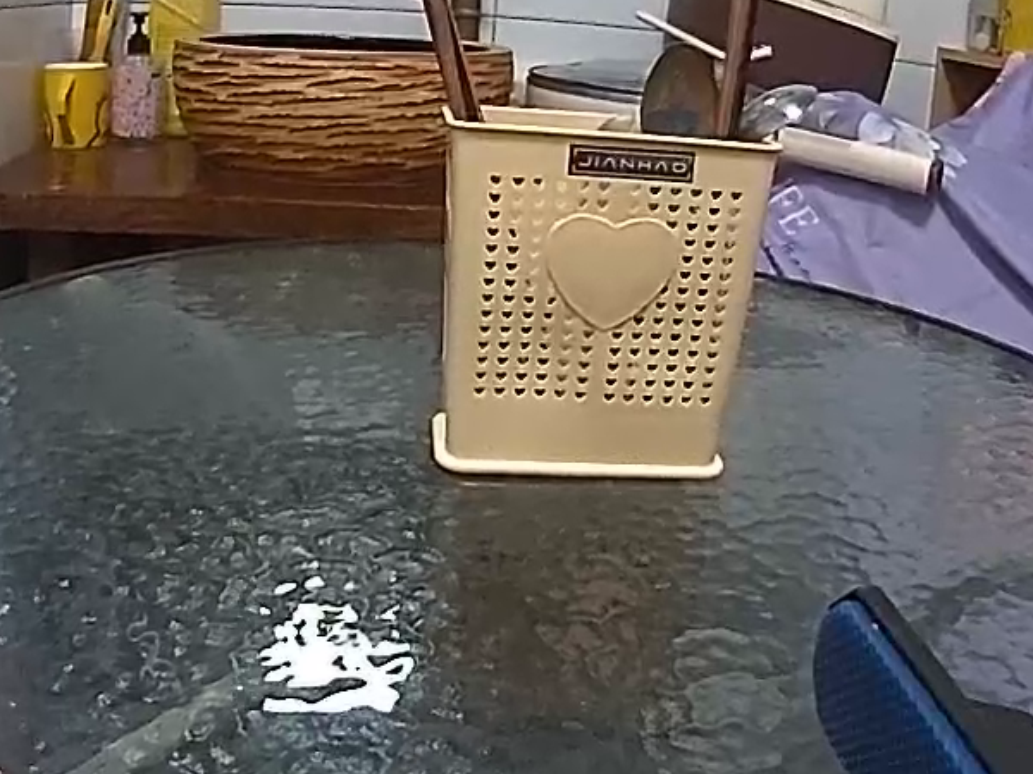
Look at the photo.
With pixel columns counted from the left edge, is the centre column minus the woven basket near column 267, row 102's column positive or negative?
positive
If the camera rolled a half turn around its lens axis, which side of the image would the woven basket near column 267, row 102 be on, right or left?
right
